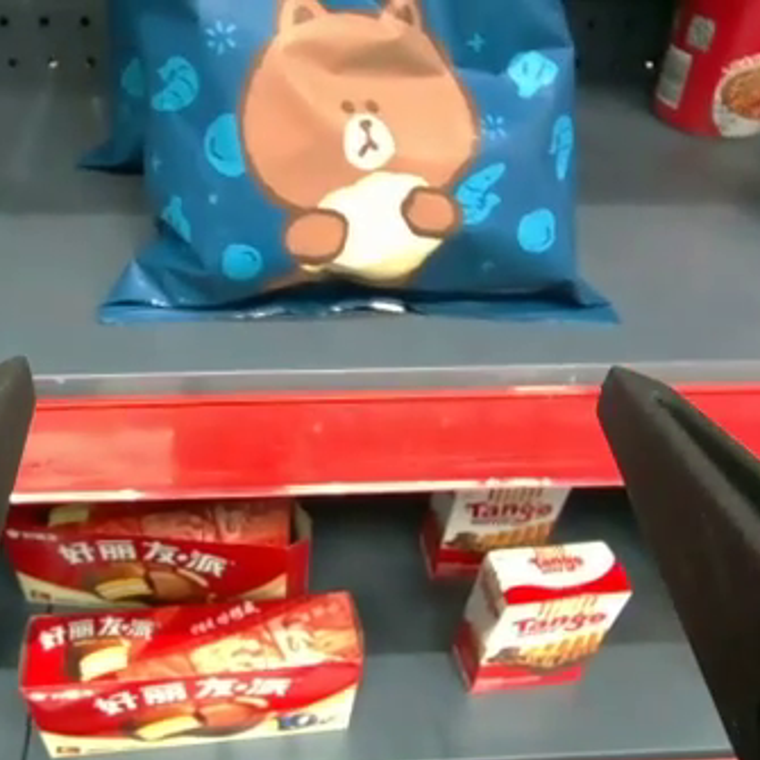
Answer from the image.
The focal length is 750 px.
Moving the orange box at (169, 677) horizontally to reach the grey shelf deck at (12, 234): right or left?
Left.
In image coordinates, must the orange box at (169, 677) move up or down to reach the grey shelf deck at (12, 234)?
Up.
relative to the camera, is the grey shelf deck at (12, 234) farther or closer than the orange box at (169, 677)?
Closer.
